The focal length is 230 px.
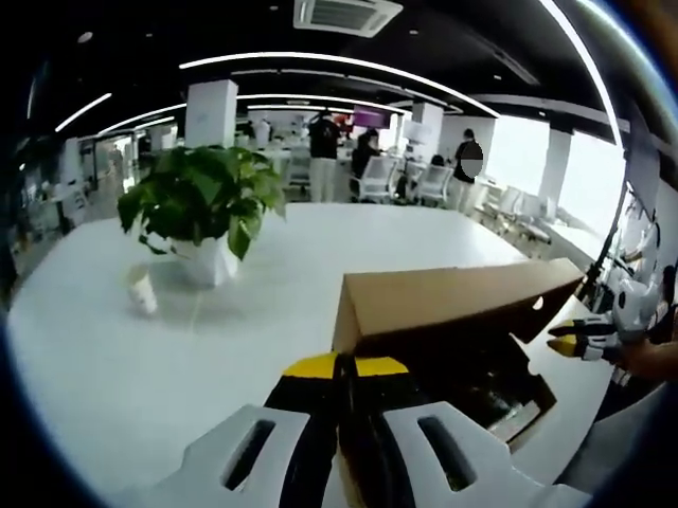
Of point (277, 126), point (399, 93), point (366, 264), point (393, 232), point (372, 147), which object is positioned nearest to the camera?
point (366, 264)

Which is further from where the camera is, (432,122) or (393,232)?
(432,122)

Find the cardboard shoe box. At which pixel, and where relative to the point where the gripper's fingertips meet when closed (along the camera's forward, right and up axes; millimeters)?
[456, 318], offset (-24, 58, 18)

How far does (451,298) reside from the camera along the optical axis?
0.364 ft

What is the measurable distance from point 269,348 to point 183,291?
0.26 meters

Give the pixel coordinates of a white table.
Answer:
(126, 360)

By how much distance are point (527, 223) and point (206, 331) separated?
4.11 metres

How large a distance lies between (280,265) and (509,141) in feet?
19.26

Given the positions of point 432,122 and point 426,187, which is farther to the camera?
point 432,122

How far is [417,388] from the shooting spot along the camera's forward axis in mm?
68

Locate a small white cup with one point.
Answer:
[141, 291]

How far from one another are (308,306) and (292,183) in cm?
279.2

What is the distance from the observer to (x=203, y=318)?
0.35 meters

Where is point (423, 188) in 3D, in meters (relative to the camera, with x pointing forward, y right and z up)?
(3.043, 1.114, 0.942)

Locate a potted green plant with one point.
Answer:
[201, 205]

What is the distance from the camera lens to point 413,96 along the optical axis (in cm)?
482.1

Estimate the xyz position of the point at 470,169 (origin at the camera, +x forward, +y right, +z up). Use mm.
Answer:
(3018, 1989, 1341)

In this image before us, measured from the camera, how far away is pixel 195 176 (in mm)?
254

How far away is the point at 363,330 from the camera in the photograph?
0.295ft

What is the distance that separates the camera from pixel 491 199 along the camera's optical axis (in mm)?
3783

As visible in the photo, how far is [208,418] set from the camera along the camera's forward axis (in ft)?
0.64
